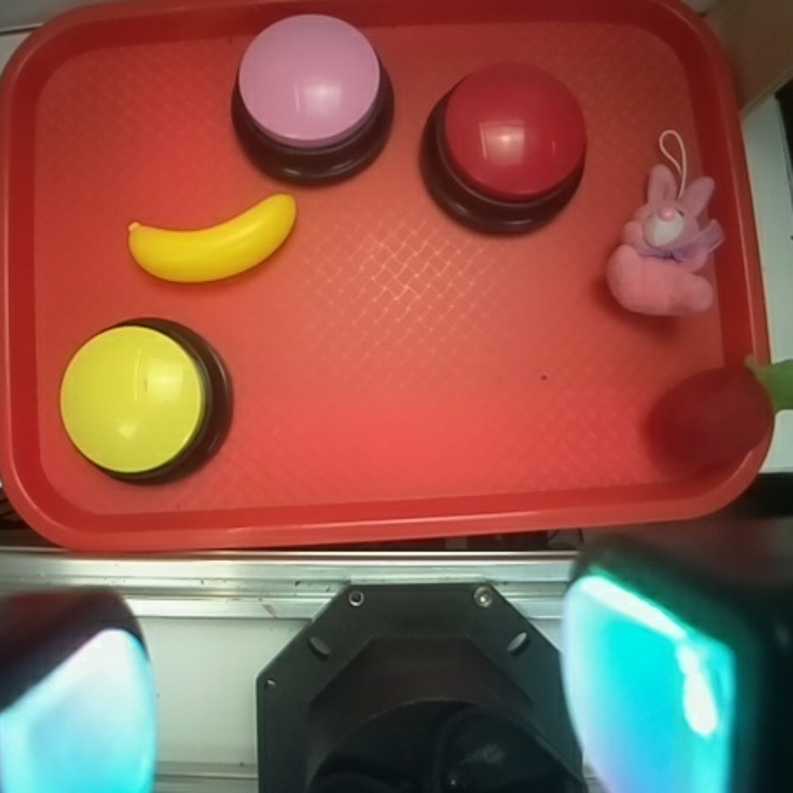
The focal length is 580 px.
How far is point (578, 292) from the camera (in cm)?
31.0
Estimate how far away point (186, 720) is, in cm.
29.7
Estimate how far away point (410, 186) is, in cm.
31.2
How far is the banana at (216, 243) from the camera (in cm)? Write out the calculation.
Actual size ≈ 8.1 cm
Edges: (135, 260), (291, 229)
Size in the image = √((291 − 135)² + (260 − 229)²) = 159 px
Depth = focal length × actual size ÷ size in the image = 580 × 8.1 ÷ 159 = 29.5 cm
